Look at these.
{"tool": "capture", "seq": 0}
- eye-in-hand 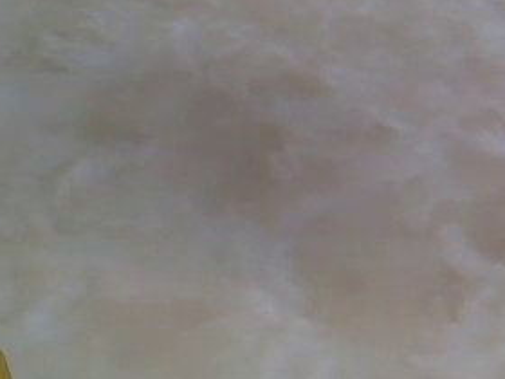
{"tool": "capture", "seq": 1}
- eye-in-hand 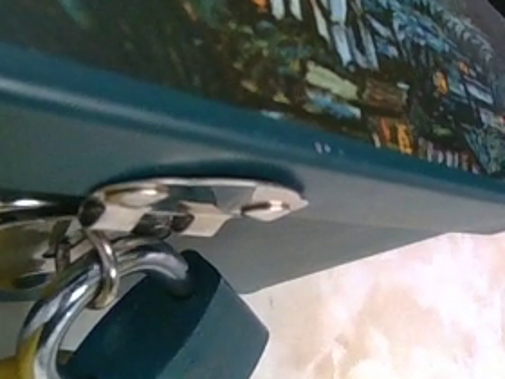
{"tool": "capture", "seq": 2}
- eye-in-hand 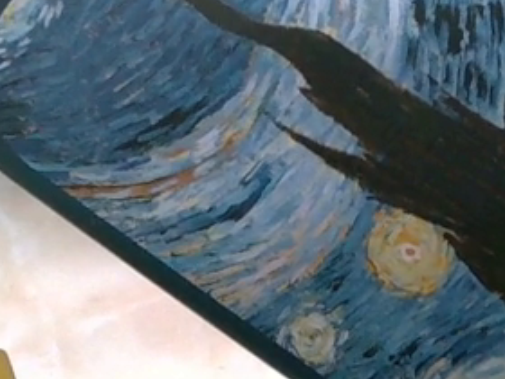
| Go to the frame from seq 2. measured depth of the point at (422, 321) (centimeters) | 8.6 |
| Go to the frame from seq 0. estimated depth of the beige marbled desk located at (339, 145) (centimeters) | 30.5 |
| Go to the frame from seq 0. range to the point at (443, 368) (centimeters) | 26.4 |
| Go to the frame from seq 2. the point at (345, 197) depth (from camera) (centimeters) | 8.6 |
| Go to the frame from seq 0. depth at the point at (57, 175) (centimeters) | 29.5 |
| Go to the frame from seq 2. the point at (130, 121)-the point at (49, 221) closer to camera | point at (130, 121) |
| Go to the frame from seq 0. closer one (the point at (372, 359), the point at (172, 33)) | point at (372, 359) |
